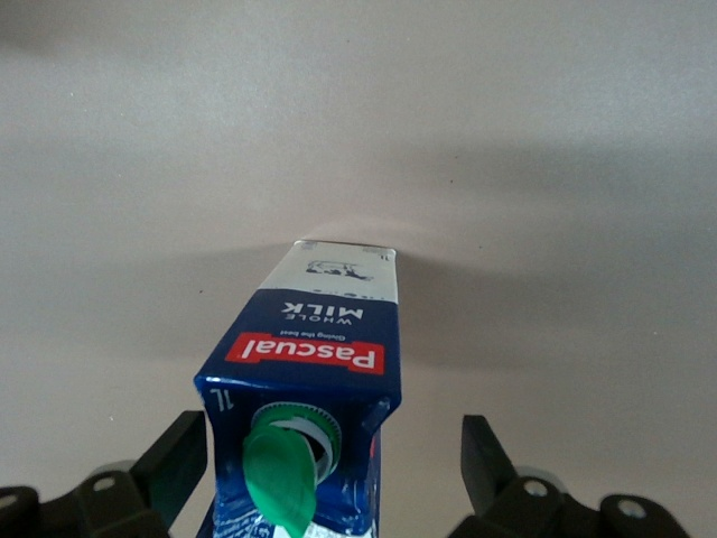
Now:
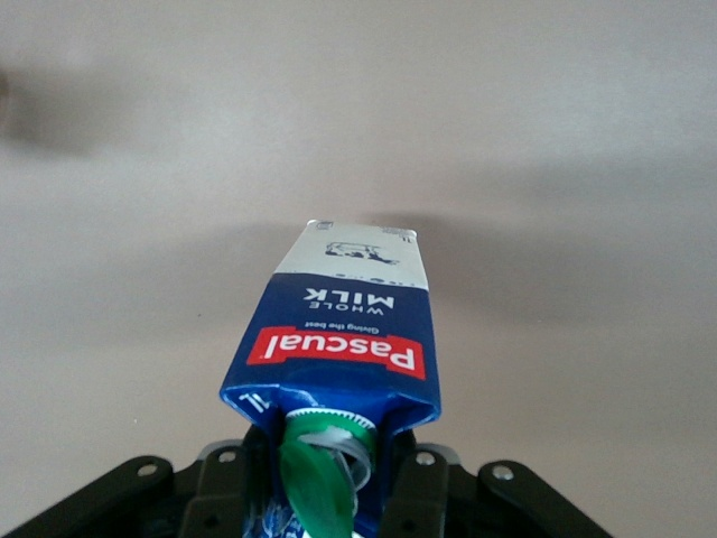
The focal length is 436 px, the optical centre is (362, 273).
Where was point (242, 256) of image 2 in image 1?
[264, 216]
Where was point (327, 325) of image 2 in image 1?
moved
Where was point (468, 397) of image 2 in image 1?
[545, 421]
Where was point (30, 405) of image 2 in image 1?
out of view
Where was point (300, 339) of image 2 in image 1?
moved
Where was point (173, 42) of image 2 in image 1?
out of view
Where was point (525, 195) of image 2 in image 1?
[670, 160]
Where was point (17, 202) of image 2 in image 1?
out of view
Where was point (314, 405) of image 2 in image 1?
moved
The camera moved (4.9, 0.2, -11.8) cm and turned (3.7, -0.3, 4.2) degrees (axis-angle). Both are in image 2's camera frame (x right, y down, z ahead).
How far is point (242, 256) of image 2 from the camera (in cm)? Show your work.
Same point in image 1: (264, 216)
Lens distortion: small
With the camera's turn undone = (264, 216) rotated by (-3.7, 0.3, -4.2) degrees = (264, 252)
Disparity in x = 264 - 242 = 22 px
Pixels from centre = 264 - 362 = -98 px
Depth = (focal length * move right - pixels from centre * move ahead) / disparity = (436 * 4.9 - (-98) * (-11.8)) / 22 = (2136.4 - 1156.4) / 22 = 980 / 22 = 44.5 cm
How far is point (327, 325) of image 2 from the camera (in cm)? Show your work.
Same point in image 1: it moved, so can't triangulate
Depth: about 15.7 cm
